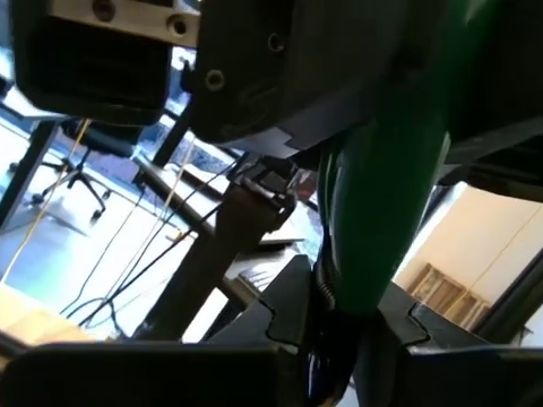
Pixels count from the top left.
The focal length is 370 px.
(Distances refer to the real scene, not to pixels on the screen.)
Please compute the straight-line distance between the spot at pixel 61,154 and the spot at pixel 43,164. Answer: The 3D distance between the spot at pixel 61,154 and the spot at pixel 43,164 comes to 0.15 m.
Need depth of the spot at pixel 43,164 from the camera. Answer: In camera coordinates, the spot at pixel 43,164 has a depth of 2.85 m.
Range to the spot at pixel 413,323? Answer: The z-distance from the camera to the spot at pixel 413,323 is 0.06 m.
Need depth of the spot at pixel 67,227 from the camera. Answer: The z-distance from the camera to the spot at pixel 67,227 is 2.56 m.
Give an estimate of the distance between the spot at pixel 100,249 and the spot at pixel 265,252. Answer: A string stretched from the spot at pixel 100,249 to the spot at pixel 265,252 would measure 1.66 m.
